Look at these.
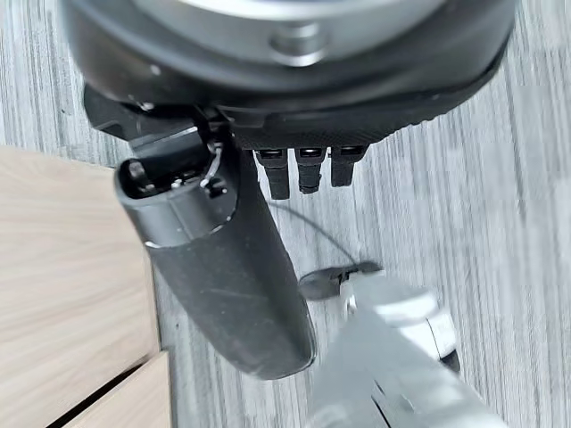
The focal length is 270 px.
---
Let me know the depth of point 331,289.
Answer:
approximately 23.8 inches
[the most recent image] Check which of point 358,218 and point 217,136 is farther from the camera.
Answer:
point 358,218
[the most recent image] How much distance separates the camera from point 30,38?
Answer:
approximately 27.9 inches
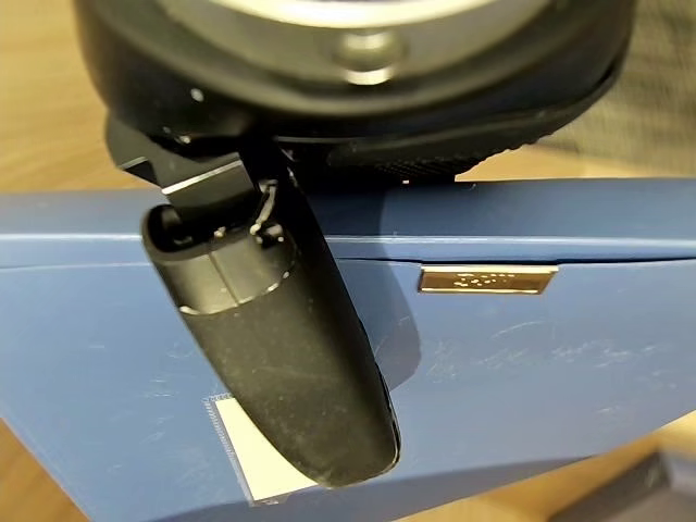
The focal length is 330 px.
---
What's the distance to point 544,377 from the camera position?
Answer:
approximately 4.9 inches
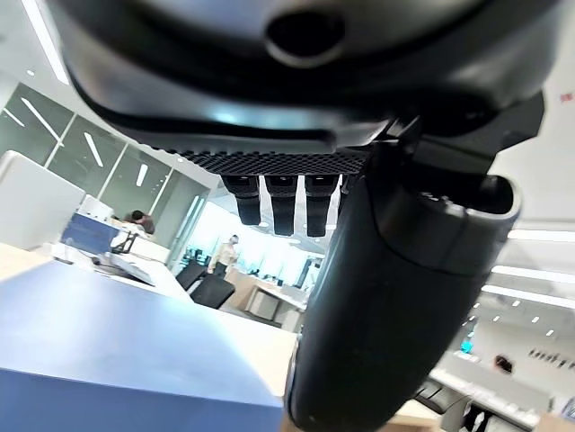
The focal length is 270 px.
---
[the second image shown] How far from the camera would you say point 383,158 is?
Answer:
approximately 2.4 inches
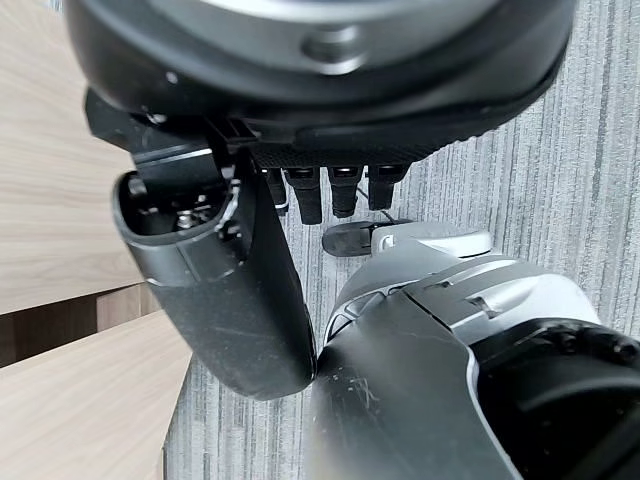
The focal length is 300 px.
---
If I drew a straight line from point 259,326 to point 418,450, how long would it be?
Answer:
approximately 2.2 inches
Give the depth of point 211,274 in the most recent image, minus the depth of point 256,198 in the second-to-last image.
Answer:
-3.1 inches
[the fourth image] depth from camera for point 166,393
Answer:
approximately 26.4 inches
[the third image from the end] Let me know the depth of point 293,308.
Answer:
approximately 2.3 inches
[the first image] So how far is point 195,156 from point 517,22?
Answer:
approximately 30.9 inches
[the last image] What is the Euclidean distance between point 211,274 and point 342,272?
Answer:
approximately 22.1 inches
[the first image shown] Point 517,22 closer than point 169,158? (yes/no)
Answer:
no
